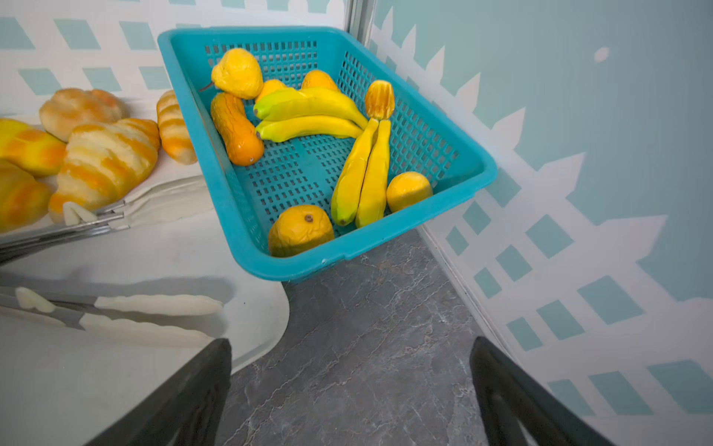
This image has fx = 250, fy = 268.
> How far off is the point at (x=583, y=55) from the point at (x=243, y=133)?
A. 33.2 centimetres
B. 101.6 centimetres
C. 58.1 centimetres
A
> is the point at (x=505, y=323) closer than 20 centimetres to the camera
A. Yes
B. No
B
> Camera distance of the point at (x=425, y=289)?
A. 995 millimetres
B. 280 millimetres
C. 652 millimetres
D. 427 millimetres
B
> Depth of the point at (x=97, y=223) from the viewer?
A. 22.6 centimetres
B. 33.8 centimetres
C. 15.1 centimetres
A
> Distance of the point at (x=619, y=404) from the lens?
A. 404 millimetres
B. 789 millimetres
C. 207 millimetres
C
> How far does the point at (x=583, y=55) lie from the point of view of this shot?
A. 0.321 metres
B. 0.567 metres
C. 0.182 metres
C
